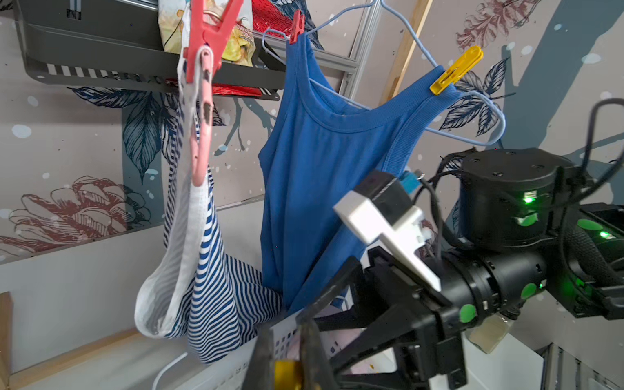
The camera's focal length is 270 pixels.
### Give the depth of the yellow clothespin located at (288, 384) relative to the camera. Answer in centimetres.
About 7.6 cm.

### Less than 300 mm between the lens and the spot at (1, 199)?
No.

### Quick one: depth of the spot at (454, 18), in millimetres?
Depth: 713 mm.

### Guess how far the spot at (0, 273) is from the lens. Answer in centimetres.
The spot at (0, 273) sits about 39.6 cm away.

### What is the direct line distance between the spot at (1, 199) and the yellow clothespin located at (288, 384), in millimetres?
That's roughly 621 mm.

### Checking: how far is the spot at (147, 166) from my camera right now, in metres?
About 0.585 m.

